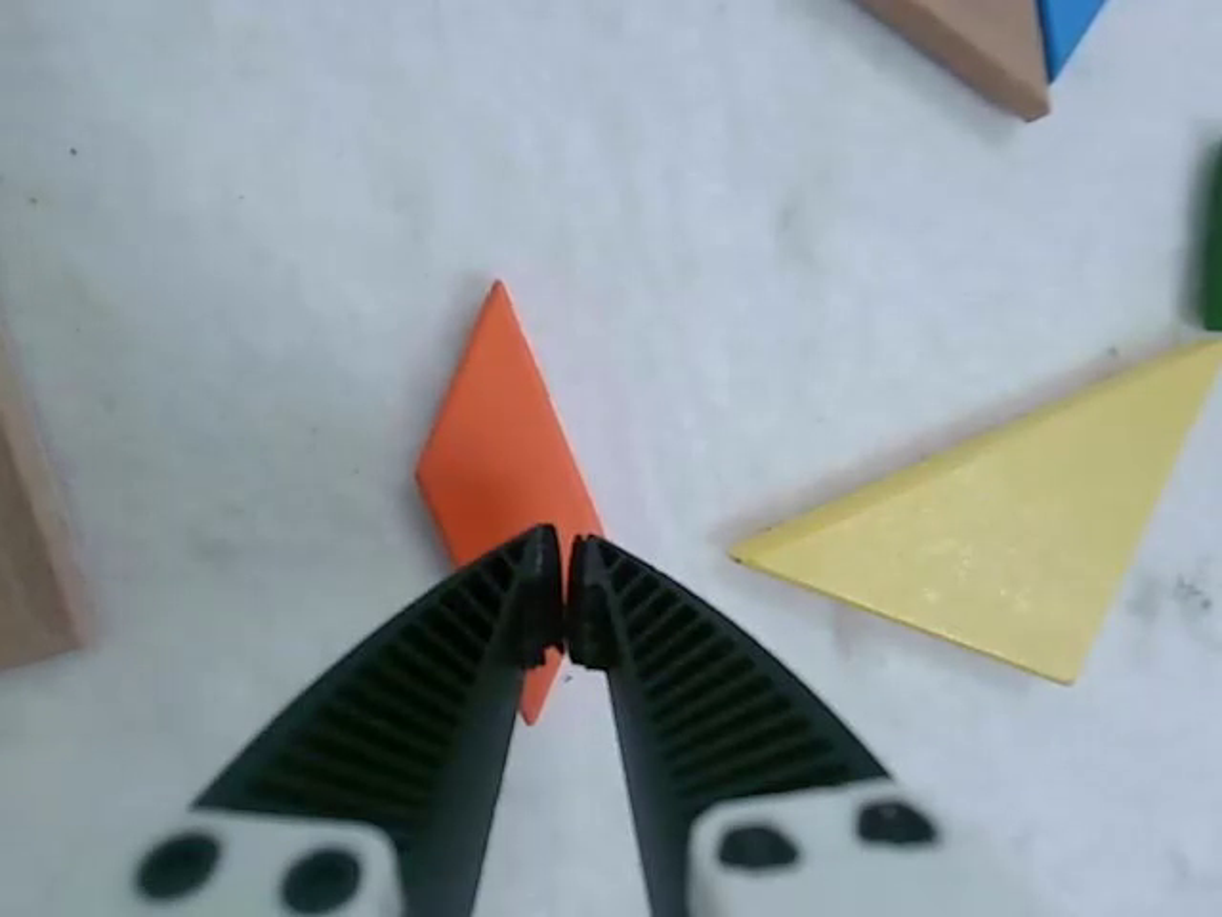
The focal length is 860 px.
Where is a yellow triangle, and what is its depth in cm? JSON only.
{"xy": [1012, 526], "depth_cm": 16.1}
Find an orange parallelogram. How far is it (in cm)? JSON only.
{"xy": [501, 461], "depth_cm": 15.3}
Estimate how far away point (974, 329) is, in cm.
15.9
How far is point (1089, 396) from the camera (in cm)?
16.0
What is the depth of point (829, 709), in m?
0.094
